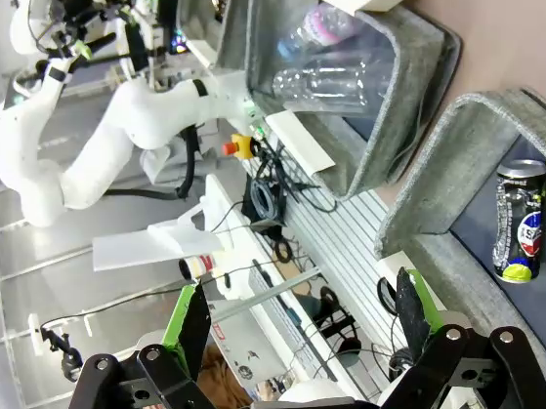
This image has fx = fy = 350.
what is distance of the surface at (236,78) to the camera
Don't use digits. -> Eighty centimetres.
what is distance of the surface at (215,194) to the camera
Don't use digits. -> One hundred eight centimetres.
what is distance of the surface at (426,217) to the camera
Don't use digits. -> Thirty-seven centimetres.
